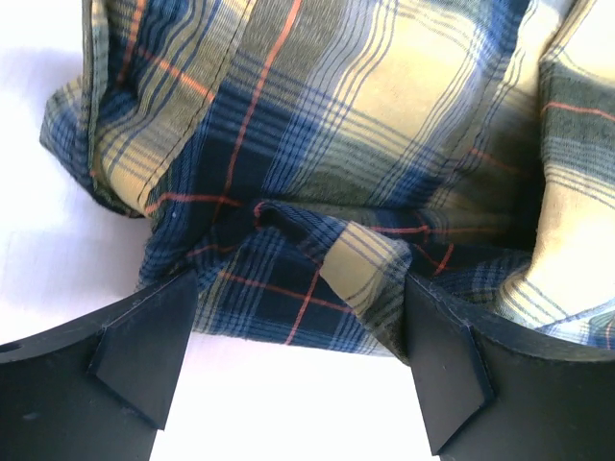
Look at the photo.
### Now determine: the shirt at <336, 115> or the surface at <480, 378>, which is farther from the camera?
shirt at <336, 115>

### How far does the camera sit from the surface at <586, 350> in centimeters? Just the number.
6.9

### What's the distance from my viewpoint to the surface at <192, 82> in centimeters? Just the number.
11.0

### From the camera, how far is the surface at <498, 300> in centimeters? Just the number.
14.4

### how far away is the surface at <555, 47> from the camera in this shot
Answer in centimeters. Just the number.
16.6

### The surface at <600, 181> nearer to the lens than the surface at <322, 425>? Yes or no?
yes

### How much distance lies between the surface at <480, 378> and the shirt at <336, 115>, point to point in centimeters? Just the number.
9.6

